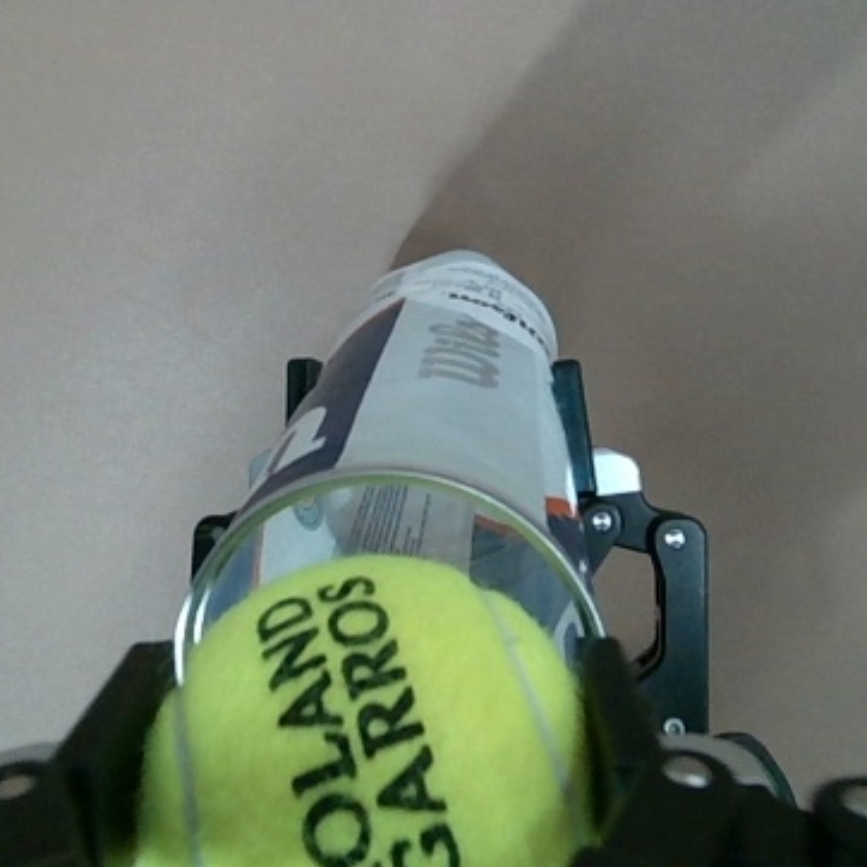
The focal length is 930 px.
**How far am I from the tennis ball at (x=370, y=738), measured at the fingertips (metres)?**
0.05 m

